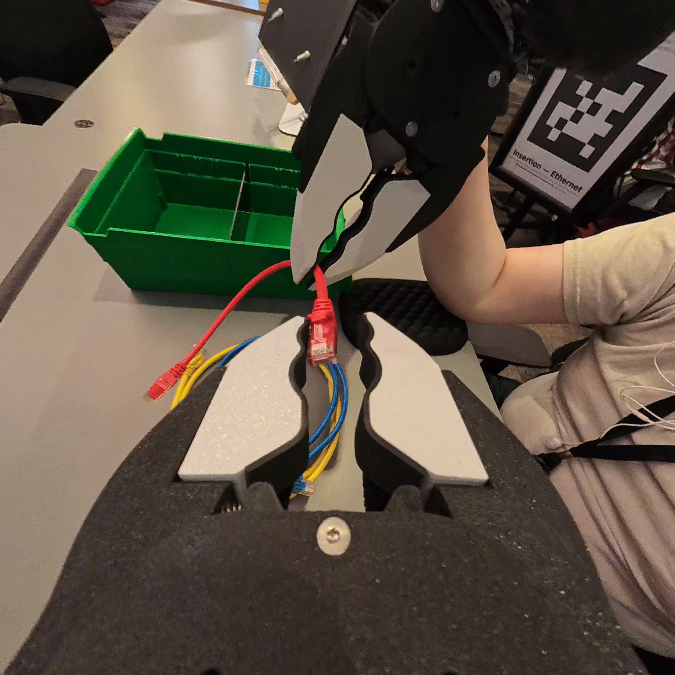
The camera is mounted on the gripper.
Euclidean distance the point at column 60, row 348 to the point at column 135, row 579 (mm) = 378
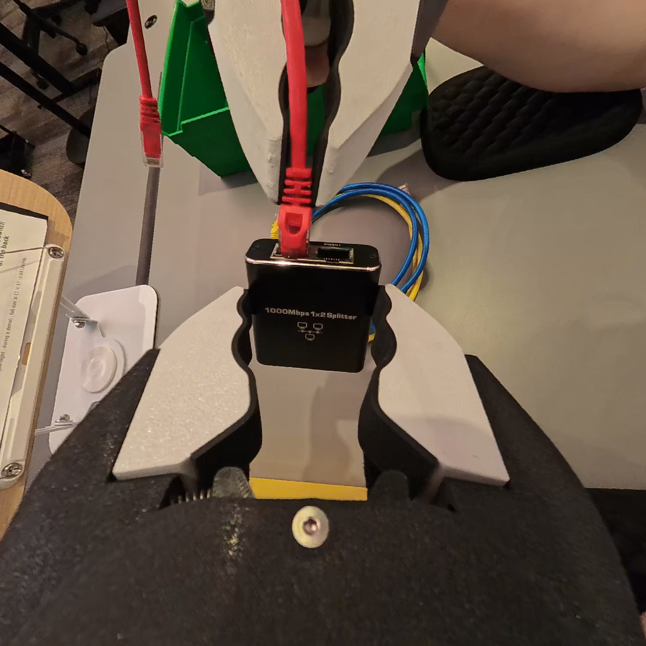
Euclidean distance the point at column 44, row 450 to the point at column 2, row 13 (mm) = 4189
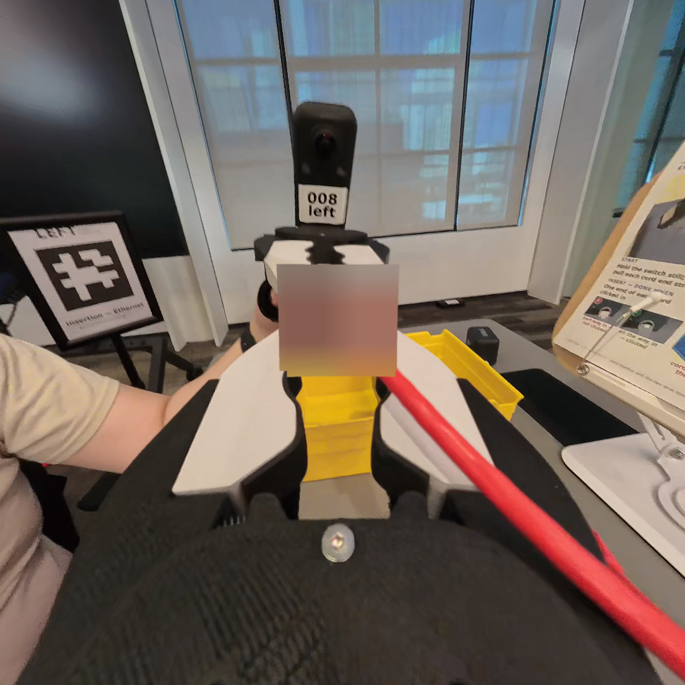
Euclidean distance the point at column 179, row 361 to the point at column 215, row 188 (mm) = 1578
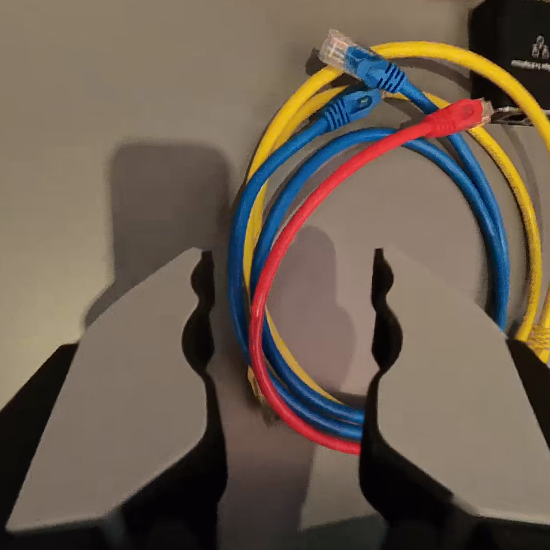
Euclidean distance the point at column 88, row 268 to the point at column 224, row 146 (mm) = 76
